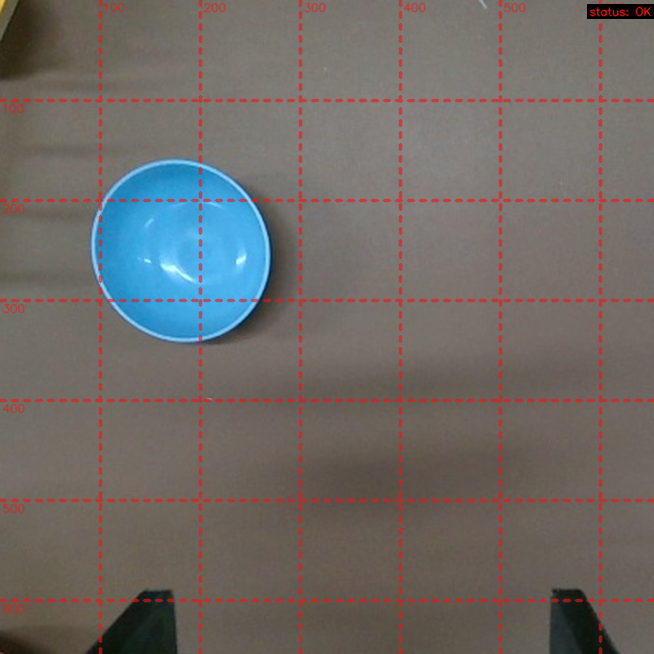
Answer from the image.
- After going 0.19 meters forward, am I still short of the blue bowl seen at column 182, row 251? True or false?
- true
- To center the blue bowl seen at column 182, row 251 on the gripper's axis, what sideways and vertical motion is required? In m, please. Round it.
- left: 0.17 meters / up: 0.12 meters
